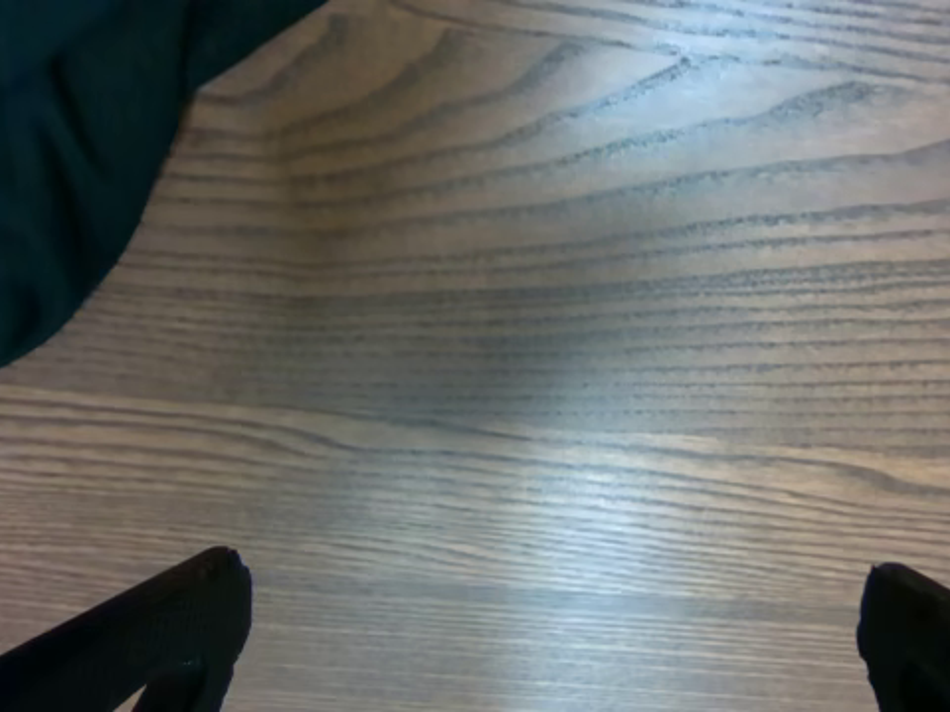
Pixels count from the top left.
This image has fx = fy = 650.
Relative to the jaws, the side-to-side position of the black garment at (64, 78) is twelve centimetres left.
Projected onto the approach axis, the distance from the fingertips to the black garment at (64, 78) comes to ten centimetres.
